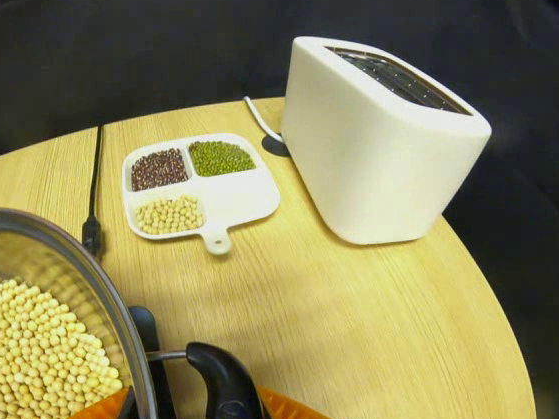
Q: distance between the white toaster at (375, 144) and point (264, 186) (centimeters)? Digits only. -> 14.1
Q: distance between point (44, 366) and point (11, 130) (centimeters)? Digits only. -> 49.9
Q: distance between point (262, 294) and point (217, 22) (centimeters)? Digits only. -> 44.7
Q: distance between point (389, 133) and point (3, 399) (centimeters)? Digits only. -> 31.4
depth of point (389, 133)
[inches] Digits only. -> 8.3
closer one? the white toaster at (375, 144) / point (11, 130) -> white toaster at (375, 144)
